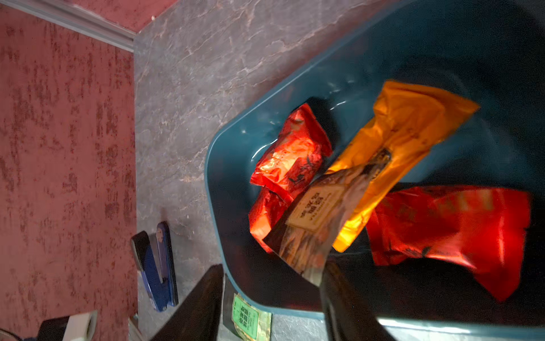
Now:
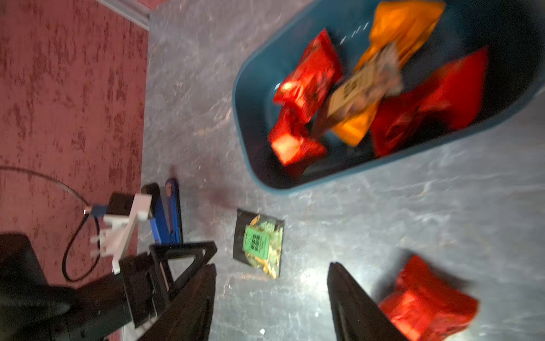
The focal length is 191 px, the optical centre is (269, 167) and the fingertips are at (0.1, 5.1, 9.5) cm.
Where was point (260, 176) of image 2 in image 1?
[234, 276]
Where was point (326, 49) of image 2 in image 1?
[311, 126]
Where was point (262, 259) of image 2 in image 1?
[251, 337]
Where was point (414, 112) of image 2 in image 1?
[420, 255]
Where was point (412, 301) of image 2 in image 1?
out of view
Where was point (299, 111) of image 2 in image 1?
[282, 193]
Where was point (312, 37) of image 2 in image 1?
[295, 107]
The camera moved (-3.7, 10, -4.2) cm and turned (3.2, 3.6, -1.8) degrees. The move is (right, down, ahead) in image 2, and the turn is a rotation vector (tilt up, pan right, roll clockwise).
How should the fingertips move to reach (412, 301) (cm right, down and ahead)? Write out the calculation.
Same point in image 1: out of view, so can't triangulate
Estimated depth ~ 16.9 cm
Right of the camera ~ 12.7 cm
Down from the camera ~ 11.1 cm
From the fingertips = (right, down, depth) - fingertips = (12.7, 11.1, 16.9) - (0.1, 5.1, 9.5) = (12.6, 6.0, 7.4) cm
Between the fingers? no
